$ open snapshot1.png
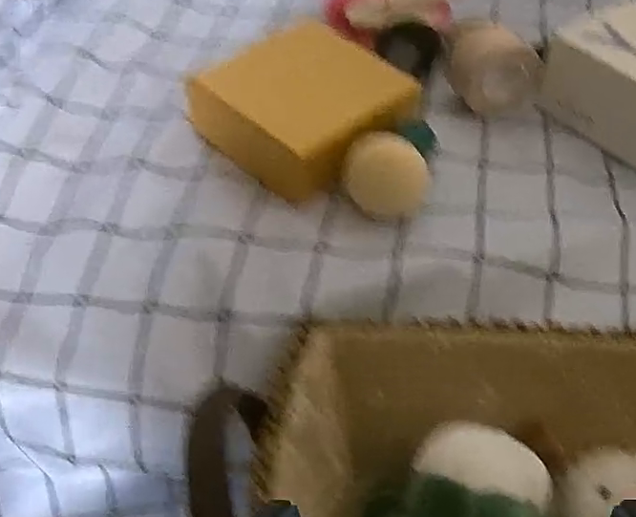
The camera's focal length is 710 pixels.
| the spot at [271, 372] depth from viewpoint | 11.1 in |
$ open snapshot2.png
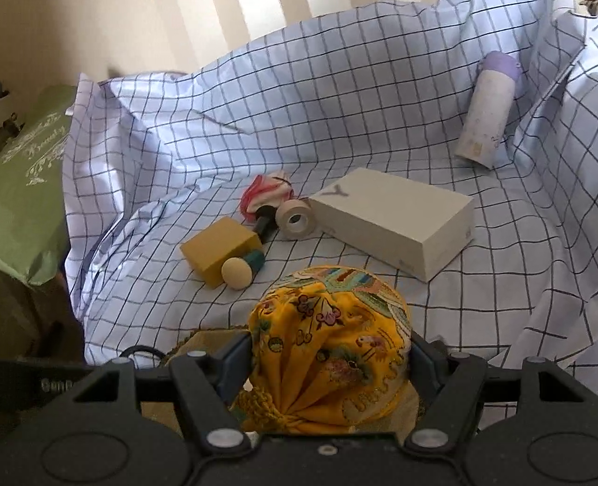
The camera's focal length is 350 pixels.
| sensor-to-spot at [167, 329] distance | 15.5 in |
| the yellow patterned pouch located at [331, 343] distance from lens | 4.4 in |
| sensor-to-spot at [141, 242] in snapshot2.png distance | 22.7 in |
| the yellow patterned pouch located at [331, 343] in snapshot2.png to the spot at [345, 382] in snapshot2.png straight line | 0.6 in |
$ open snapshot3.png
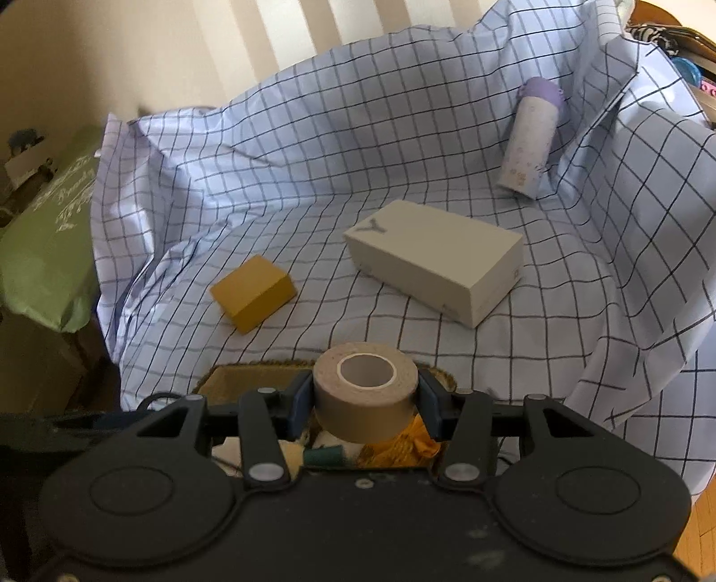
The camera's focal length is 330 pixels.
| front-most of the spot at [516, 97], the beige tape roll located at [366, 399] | The beige tape roll located at [366, 399] |
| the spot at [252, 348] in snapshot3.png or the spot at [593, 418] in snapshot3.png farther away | The spot at [252, 348] in snapshot3.png |
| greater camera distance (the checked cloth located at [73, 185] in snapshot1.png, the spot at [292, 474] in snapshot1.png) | The checked cloth located at [73, 185] in snapshot1.png |
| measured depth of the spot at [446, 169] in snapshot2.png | 19.4 in |
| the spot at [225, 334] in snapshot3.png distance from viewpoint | 14.9 in |
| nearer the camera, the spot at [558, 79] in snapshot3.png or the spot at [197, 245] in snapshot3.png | The spot at [558, 79] in snapshot3.png |
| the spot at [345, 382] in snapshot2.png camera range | 4.3 in |
